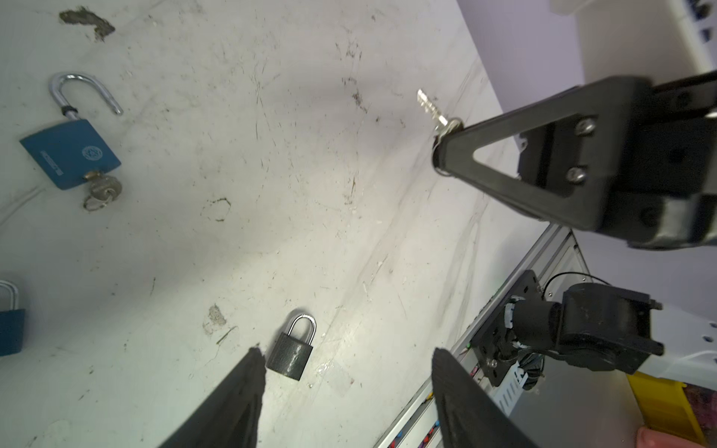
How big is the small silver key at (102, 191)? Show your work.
Physical size ≈ 2.4 cm
Endpoints: (101, 208), (104, 174)
Apparent size = √((104 − 101)² + (208 − 174)²) = 34 px
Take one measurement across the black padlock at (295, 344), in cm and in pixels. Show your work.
Physical size ≈ 3.2 cm
Endpoints: (278, 337), (311, 351)
Apparent size = √((311 − 278)² + (351 − 337)²) = 36 px
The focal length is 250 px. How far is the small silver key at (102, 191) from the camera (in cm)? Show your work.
Distance from the camera = focal length × physical size / apparent size = 250 × 2.4 / 34 = 17.6 cm
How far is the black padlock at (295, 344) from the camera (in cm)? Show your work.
Distance from the camera = focal length × physical size / apparent size = 250 × 3.2 / 36 = 22.2 cm
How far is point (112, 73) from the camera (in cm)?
20.5
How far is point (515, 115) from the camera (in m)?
0.125
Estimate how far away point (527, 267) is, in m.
0.451
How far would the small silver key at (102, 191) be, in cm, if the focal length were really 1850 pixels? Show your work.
Distance from the camera = focal length × physical size / apparent size = 1850 × 2.4 / 34 = 130.6 cm
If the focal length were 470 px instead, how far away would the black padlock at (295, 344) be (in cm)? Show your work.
Distance from the camera = focal length × physical size / apparent size = 470 × 3.2 / 36 = 41.8 cm
